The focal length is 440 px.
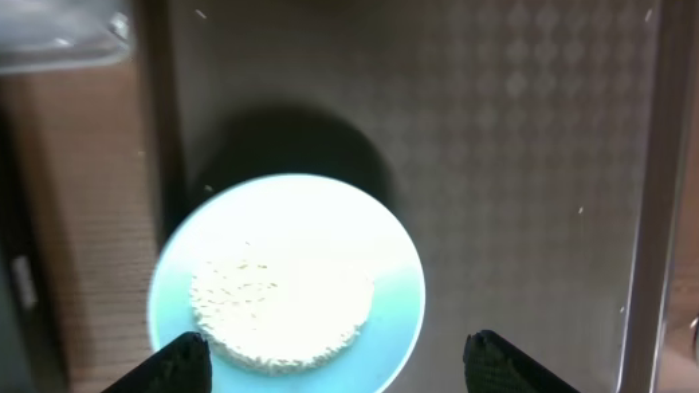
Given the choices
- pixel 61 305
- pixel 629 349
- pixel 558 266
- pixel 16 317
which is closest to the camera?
pixel 16 317

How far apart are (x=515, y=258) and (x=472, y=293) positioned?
0.034m

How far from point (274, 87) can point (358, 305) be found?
0.397 ft

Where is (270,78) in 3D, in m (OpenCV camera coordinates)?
(-0.039, -0.058, 0.213)

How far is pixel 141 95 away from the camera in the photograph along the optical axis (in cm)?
20.1

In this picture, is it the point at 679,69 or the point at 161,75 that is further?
the point at 679,69

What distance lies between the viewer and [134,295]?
218mm

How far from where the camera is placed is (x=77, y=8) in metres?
0.185

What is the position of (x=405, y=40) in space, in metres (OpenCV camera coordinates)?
(0.029, -0.080, 0.226)

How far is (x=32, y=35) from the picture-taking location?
0.183 m

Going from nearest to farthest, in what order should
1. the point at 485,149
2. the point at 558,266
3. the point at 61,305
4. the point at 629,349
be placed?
the point at 61,305
the point at 485,149
the point at 558,266
the point at 629,349

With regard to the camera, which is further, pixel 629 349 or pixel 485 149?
pixel 629 349

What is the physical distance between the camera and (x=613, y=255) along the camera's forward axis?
28.3 cm

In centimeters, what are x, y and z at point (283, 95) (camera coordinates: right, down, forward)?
(-3.3, -5.0, 21.6)

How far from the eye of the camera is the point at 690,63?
262 mm

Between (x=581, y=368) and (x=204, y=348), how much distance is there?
28.6 centimetres

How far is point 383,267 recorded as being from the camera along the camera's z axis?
0.227 m

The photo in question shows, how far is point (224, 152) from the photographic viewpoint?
21.4cm

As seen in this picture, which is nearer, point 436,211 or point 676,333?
point 436,211

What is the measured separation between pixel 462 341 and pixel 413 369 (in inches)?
1.35

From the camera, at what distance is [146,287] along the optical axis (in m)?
0.219

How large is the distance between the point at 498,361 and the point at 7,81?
0.224 meters

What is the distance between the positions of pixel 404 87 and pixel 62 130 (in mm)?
167
